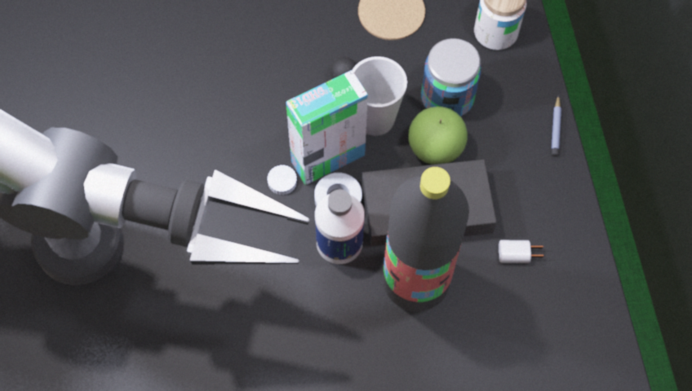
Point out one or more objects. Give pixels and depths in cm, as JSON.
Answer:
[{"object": "jar", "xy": [451, 76], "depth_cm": 144.5}, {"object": "box", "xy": [327, 126], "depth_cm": 137.0}]

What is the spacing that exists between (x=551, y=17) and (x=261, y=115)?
110.8 cm

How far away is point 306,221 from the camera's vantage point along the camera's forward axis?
121.5cm

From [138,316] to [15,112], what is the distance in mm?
357

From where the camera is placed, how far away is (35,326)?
4.610 ft

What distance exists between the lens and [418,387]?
4.514ft

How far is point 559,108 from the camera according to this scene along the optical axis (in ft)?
5.018

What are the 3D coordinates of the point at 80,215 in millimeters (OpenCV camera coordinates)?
(-285, 21, 1174)

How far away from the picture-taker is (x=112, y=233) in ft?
4.661

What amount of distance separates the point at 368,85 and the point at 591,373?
1.587 feet

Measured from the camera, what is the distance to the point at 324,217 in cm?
135.1

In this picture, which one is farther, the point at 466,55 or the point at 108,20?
the point at 108,20

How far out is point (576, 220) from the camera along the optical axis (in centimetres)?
147.1

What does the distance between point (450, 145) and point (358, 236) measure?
7.16 inches

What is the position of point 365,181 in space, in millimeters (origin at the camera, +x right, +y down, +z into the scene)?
(25, -19, 1451)

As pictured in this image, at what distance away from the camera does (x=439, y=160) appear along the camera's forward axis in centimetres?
146.1

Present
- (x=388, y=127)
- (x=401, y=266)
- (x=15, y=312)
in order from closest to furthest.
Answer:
1. (x=401, y=266)
2. (x=15, y=312)
3. (x=388, y=127)

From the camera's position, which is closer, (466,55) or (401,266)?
(401,266)
